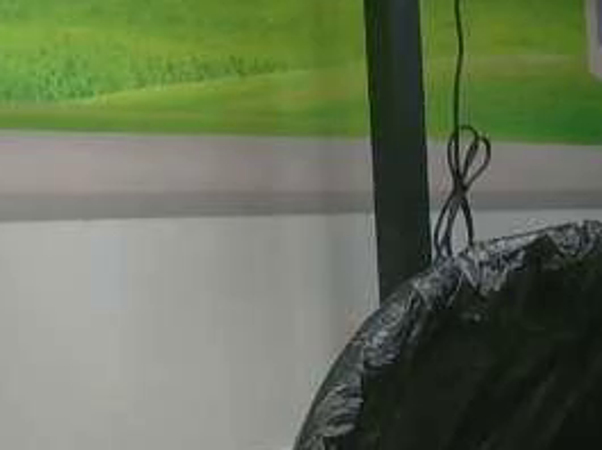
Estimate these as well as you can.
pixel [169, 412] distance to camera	0.91 meters.
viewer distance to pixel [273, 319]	0.98 meters.
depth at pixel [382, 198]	0.93 meters.
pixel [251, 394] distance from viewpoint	0.96 meters.
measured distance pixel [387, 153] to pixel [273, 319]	0.22 meters.
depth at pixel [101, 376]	0.87 meters.
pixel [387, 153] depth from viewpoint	0.92 meters.
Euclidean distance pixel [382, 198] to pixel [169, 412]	0.31 meters.
